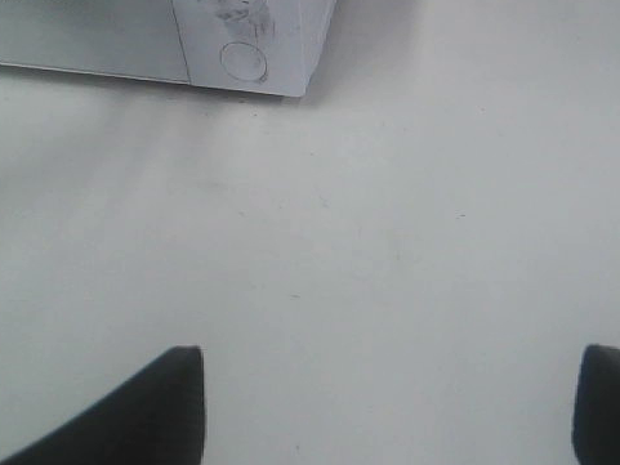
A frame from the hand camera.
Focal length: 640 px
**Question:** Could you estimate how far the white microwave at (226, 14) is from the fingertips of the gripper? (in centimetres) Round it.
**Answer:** 39 centimeters

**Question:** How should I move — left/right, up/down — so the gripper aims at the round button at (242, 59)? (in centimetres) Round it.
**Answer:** left by 11 centimeters / up by 1 centimeter

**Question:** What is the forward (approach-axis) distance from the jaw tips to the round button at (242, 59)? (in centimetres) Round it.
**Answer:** 41 centimeters

